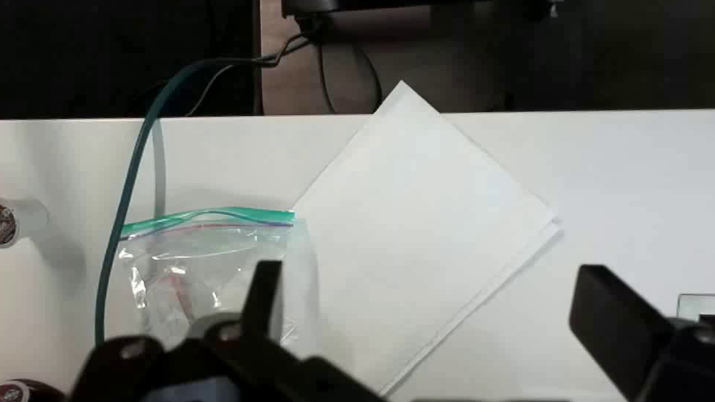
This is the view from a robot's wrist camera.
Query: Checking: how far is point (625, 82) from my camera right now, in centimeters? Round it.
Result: Seen from the camera, point (625, 82) lies at a depth of 123 cm.
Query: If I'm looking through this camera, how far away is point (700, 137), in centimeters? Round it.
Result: The distance between the lens and point (700, 137) is 46 cm.
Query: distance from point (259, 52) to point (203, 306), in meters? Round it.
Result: A straight line from point (259, 52) to point (203, 306) would be 0.91 m long.
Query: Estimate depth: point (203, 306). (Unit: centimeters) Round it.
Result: Point (203, 306) appears at a camera distance of 51 cm.
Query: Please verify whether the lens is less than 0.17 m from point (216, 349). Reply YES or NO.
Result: YES
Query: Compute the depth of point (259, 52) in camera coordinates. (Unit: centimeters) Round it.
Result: From where the picture was taken, point (259, 52) is about 130 cm away.
